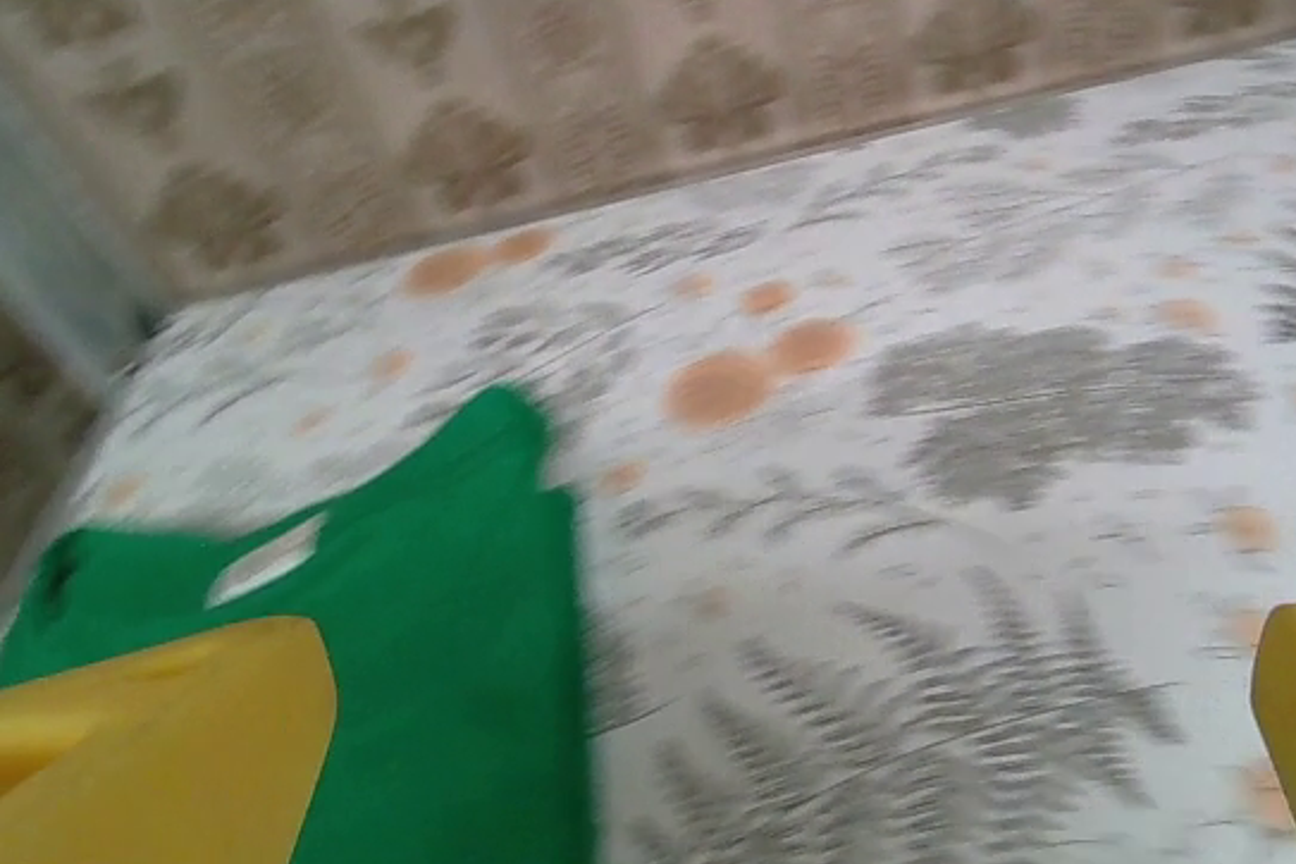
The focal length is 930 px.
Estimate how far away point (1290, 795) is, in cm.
8.9
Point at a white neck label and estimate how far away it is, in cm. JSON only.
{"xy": [263, 559], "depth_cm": 29.3}
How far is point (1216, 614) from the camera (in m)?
0.258
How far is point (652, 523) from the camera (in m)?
0.318
